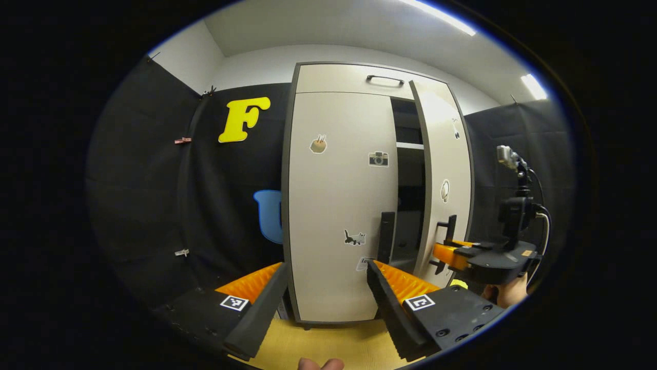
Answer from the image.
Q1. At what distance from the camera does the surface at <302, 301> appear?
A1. Roughly 38.4 centimeters

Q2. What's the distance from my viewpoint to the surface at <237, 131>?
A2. Roughly 74.9 centimeters

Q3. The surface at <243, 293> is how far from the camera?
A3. Roughly 7.8 centimeters

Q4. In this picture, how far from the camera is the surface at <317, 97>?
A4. Roughly 38.2 centimeters

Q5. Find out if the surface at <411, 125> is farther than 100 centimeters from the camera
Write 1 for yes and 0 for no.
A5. 0

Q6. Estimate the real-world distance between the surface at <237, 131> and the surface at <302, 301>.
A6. Roughly 92.2 centimeters

